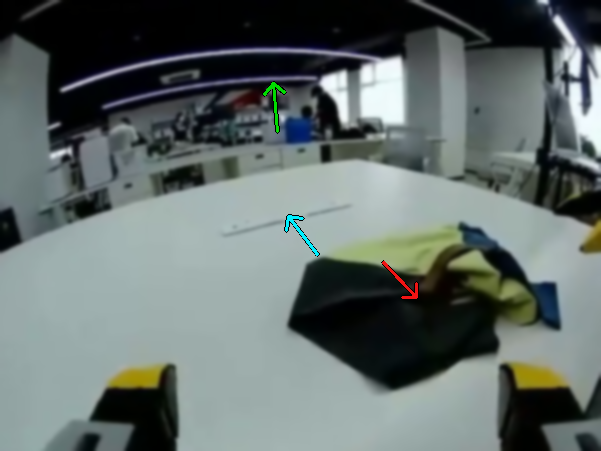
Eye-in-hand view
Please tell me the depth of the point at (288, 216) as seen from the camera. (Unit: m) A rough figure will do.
I'd estimate 0.6 metres.
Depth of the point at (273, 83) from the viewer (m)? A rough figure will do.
6.6 metres.
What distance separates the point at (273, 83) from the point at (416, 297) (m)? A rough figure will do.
That's roughly 7.4 metres.
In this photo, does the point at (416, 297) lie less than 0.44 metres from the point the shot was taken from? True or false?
true
